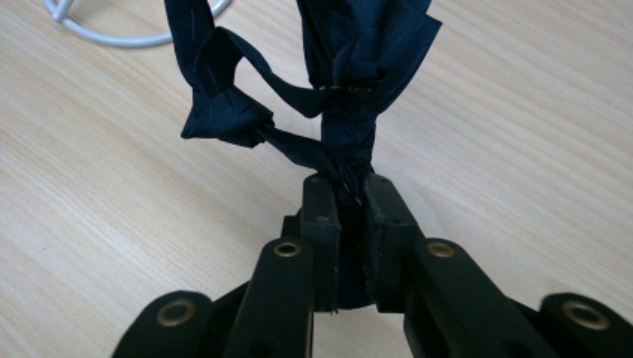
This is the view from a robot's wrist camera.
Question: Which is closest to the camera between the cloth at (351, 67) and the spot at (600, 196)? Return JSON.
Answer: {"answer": "cloth at (351, 67)"}

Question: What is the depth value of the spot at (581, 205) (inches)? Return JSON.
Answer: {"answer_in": 7.1}

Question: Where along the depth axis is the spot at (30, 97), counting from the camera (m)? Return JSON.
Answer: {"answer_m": 0.192}

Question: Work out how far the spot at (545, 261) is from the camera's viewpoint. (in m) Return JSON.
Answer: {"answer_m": 0.174}

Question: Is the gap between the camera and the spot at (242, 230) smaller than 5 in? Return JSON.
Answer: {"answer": false}

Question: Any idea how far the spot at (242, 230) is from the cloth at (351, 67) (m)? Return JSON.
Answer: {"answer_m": 0.116}

